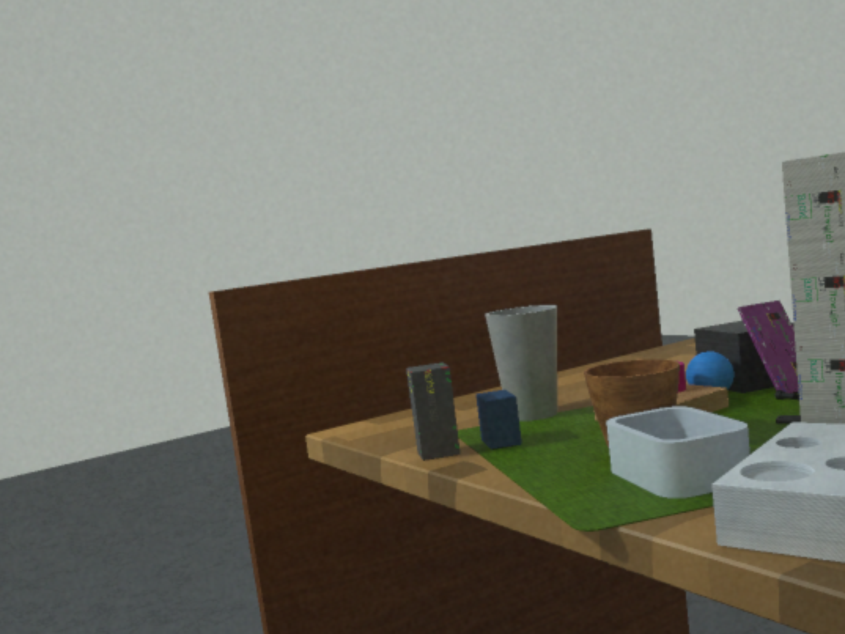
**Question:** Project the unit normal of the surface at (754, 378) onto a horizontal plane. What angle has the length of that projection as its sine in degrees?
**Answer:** 90°.

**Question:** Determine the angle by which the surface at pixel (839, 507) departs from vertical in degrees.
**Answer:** 0°.

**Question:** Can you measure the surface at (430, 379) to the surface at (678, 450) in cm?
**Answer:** 26 cm.

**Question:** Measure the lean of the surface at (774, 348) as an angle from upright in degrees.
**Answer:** 33°.

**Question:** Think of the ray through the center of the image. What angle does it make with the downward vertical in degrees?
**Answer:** 85°.

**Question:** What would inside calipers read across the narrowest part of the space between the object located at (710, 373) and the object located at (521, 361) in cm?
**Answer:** 13 cm.

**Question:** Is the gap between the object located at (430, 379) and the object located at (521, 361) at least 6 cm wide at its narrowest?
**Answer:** Yes.

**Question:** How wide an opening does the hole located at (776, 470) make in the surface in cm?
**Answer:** 4 cm.

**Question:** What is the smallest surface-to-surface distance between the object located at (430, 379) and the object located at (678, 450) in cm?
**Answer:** 16 cm.

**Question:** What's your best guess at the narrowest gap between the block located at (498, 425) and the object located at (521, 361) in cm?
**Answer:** 6 cm.

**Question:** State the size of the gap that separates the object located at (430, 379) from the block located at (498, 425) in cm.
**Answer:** 3 cm.

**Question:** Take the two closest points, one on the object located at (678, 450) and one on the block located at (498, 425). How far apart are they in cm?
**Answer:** 12 cm.

